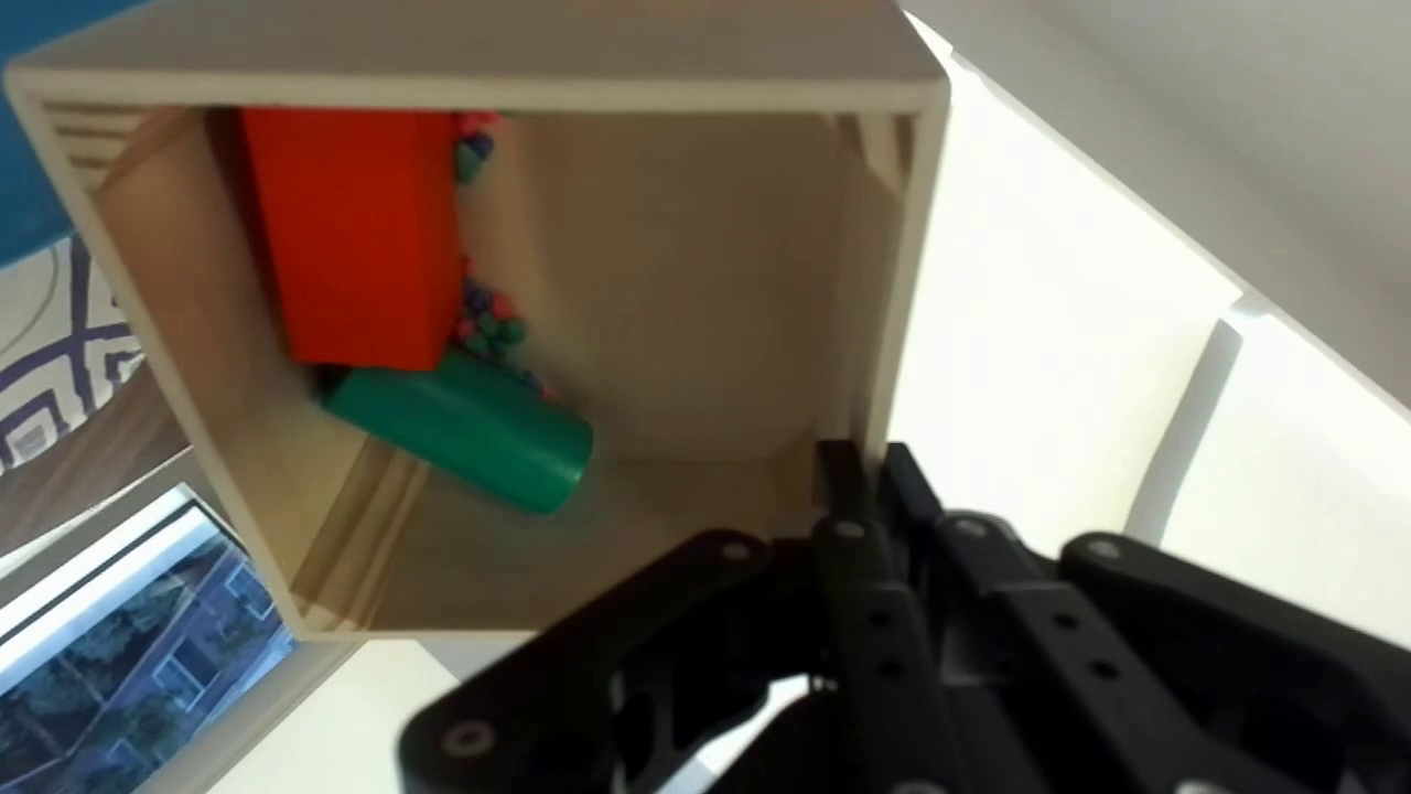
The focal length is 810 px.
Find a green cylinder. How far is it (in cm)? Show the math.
Pixel: (475, 430)
Endpoints: (435, 467), (489, 361)
Apparent size = √((489 − 435)² + (467 − 361)²) = 119 px
Actual size ≈ 3.0 cm
Distance from the camera = focal length × actual size ÷ apparent size = 810 × 3.0 ÷ 119 = 20.4 cm
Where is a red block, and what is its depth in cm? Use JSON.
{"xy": [354, 236], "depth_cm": 16.8}
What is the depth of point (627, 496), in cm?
22.9
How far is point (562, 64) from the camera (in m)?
0.116
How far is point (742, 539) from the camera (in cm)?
11.8
